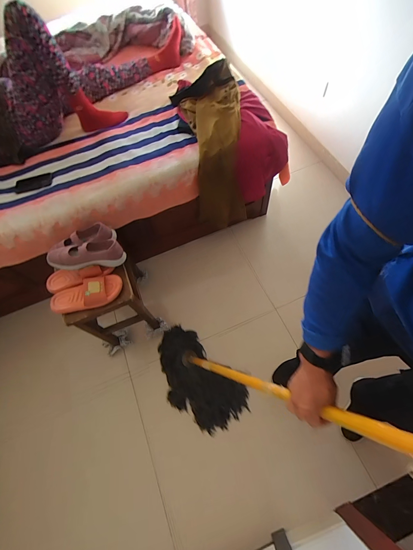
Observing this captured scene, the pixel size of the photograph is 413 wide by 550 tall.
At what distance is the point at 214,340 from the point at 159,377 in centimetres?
35.0

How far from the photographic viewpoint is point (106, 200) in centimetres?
106.6

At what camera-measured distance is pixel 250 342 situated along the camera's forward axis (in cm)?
132.5

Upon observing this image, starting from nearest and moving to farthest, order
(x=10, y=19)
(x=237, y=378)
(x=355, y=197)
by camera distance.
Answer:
(x=355, y=197) < (x=237, y=378) < (x=10, y=19)

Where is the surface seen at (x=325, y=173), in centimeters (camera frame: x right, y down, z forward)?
(82.7, -70.4, 178.4)

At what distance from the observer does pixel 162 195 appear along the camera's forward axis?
110.3 cm

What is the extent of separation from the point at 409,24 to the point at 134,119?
53.94 inches

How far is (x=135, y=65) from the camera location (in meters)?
1.304

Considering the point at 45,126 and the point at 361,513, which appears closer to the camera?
the point at 361,513

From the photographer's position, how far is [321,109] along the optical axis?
1.535 metres

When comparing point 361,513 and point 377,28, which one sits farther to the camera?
point 377,28

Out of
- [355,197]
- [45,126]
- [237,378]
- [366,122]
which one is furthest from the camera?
[366,122]

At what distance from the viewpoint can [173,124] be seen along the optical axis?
1.147 meters

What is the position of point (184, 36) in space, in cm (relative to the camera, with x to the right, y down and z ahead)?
(-11.0, -119.7, 128.4)

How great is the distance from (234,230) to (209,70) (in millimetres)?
940

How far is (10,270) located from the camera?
115.3 cm

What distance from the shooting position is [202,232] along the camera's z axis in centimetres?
152.4

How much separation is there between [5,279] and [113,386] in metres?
0.710

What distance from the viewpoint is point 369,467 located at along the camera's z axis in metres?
1.004

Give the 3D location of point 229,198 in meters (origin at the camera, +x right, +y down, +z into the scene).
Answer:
(0.118, -0.384, 1.292)

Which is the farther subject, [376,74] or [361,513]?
[376,74]

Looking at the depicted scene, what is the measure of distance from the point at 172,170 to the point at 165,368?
0.876 meters

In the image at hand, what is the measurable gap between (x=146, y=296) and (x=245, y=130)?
1100 mm
